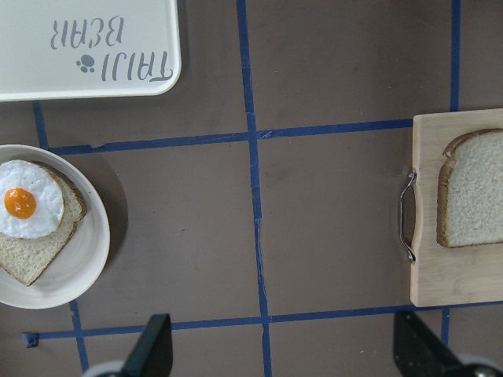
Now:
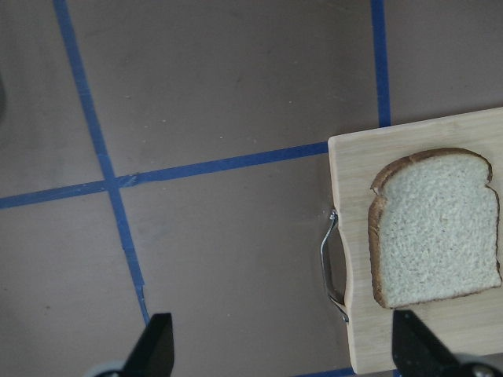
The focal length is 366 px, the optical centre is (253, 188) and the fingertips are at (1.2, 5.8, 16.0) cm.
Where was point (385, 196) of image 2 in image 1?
[455, 158]
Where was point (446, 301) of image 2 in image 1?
[491, 249]
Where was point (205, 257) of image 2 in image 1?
[311, 199]
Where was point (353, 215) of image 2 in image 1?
[428, 173]
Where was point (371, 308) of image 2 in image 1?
[433, 250]
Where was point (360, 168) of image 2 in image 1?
[436, 138]
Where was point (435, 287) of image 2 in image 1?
[484, 234]
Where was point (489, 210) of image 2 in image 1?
out of view
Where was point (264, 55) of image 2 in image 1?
[375, 53]
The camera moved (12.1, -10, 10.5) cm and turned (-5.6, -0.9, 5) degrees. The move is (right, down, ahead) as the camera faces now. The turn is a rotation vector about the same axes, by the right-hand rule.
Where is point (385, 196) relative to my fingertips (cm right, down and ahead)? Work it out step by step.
Match in image 1: (455, 158)
Lens distortion: small
With the camera's turn undone = (455, 158) rotated by (5.6, 0.9, -5) degrees = (461, 103)
Shift in y = 103 − 196 = -93 px
Pixels from centre = 103 − 188 = -85 px
Depth = (focal length × move down − pixels from centre × move ahead) ÷ shift = (366 × (-10) − (-85) × 10.5) ÷ (-93) = (-3660 − (-892.5)) ÷ (-93) = -2767.5 ÷ (-93) = 29.8 cm
Right of the camera = (x − centre x) × depth ÷ focal length = (385 − 253) × 29.8 ÷ 366 = 10.7 cm
Down from the camera = (y − centre y) × depth ÷ focal length = (196 − 188) × 29.8 ÷ 366 = 0.7 cm
From the fingertips = (right, down, depth) − fingertips = (10.7, 0.7, 29.8) − (1.2, 5.8, 16.0) = (9.5, -5.1, 13.8) cm
Between the fingers? no
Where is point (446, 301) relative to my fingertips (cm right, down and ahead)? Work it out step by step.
Match in image 1: (491, 249)
Lens distortion: small
With the camera's turn undone = (491, 249) rotated by (5.6, 0.9, -5) degrees = (500, 192)
Shift in y = 192 − 301 = -109 px
Pixels from centre = 192 − 188 = 4 px
Depth = (focal length × move down − pixels from centre × move ahead) ÷ shift = (366 × (-10) − 4 × 10.5) ÷ (-109) = (-3660 − 42) ÷ (-109) = -3702 ÷ (-109) = 34.0 cm
Right of the camera ≈ 18.1 cm
Down from the camera ≈ 10.6 cm
From the fingertips = (right, down, depth) − fingertips = (18.1, 10.6, 34.0) − (1.2, 5.8, 16.0) = (16.9, 4.8, 18.0) cm
Between the fingers? no
